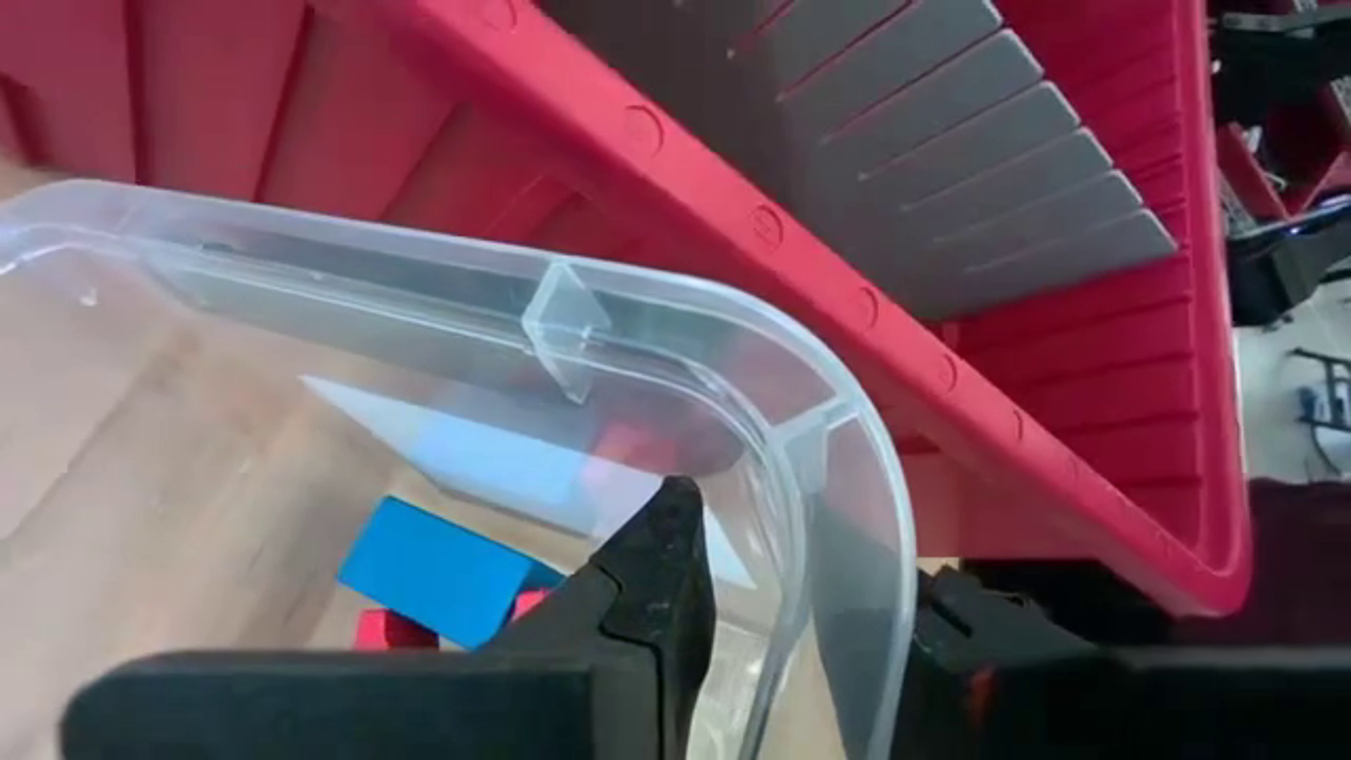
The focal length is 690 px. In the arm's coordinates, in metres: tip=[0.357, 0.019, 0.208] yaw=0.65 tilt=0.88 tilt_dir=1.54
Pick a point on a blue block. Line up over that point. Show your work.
Blue block: at (425, 566)
Going straight down, the gripper lands at: (411, 554)
Gap right in the image: about 0.004 m
Gap up in the image: about -0.004 m
Image right, in the arm's axes = (cos(yaw), sin(yaw)) = (cos(0.65), sin(0.65)) = (0.796, 0.605)
Image up, in the arm's axes = (-sin(yaw), cos(yaw)) = (-0.605, 0.796)
Move = gap right * image right + gap up * image up = 0.004 * (0.796, 0.605) + (-0.004) * (-0.605, 0.796) = (0.006, -0.001) m
Goal = tip + move = (0.357, 0.019) + (0.006, -0.001) = (0.363, 0.018) m
Length of the move = sqrt(0.006^2 + (-0.001)^2) = 0.006 m
Lined up before moving (within 0.02 m)? 0.006 < 0.02, so yes
